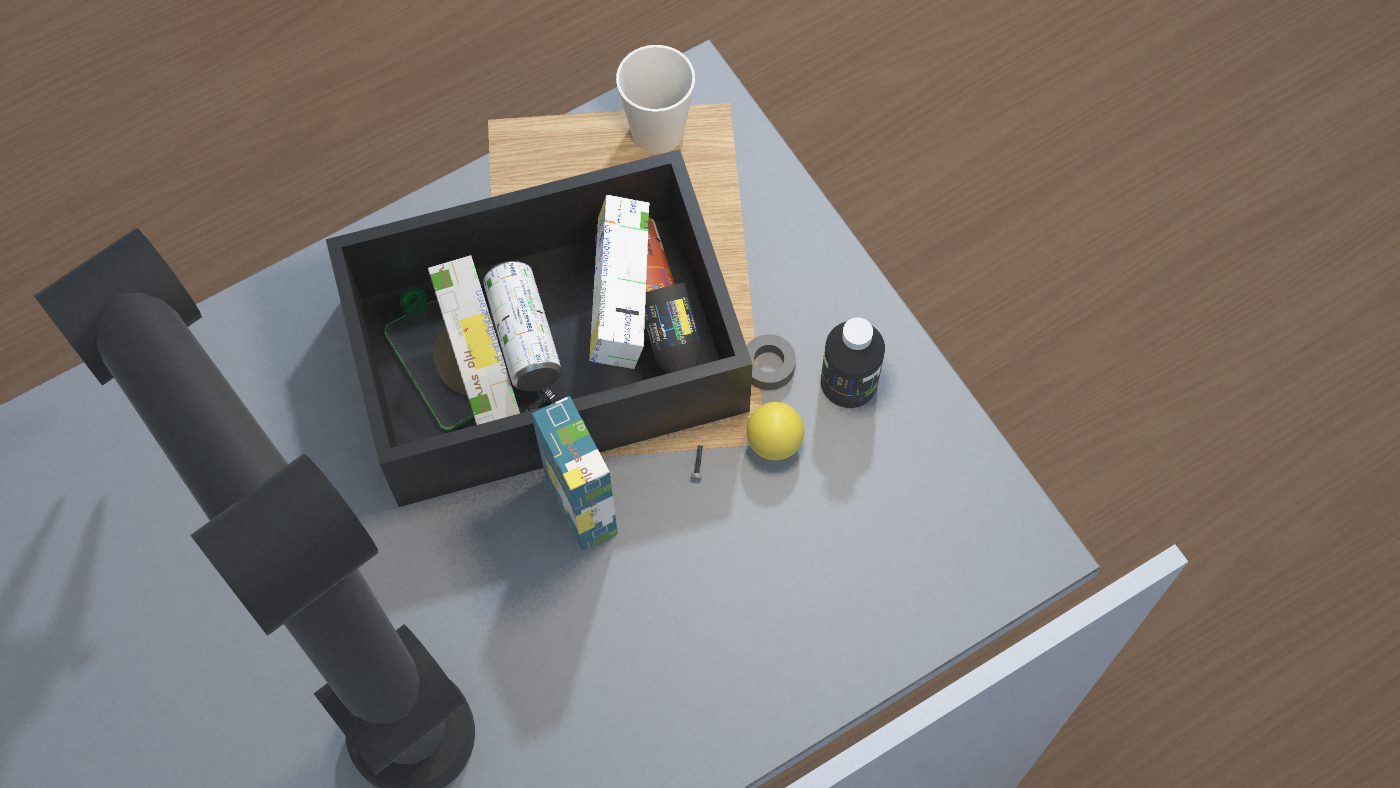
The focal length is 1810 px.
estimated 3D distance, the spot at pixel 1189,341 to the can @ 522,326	5 feet
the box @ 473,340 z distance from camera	6 feet
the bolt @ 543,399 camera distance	6 feet
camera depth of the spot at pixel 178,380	5 feet
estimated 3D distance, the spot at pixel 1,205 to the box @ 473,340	5 feet
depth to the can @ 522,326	6 feet
